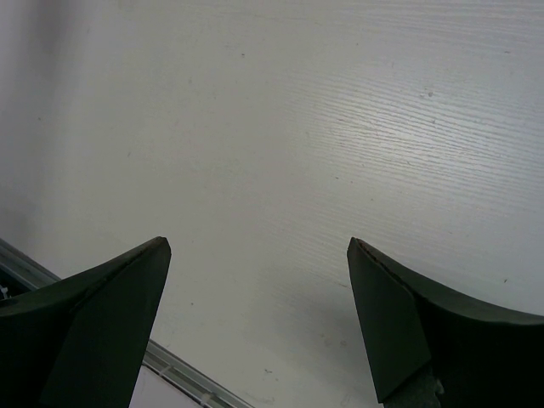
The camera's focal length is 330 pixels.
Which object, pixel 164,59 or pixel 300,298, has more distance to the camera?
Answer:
pixel 164,59
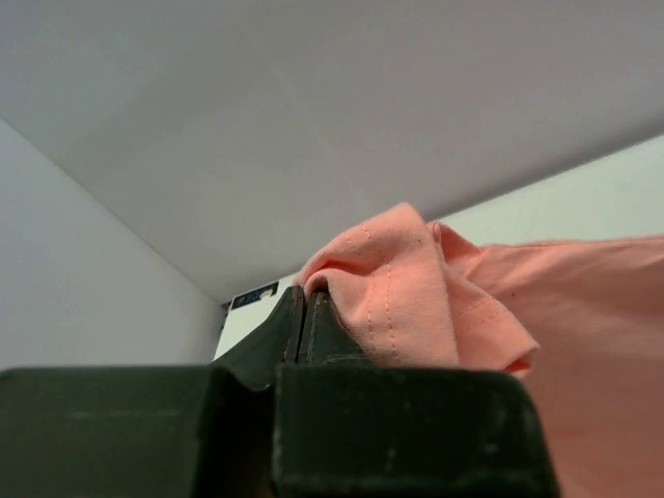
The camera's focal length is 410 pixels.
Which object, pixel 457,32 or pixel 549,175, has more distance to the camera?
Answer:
pixel 549,175
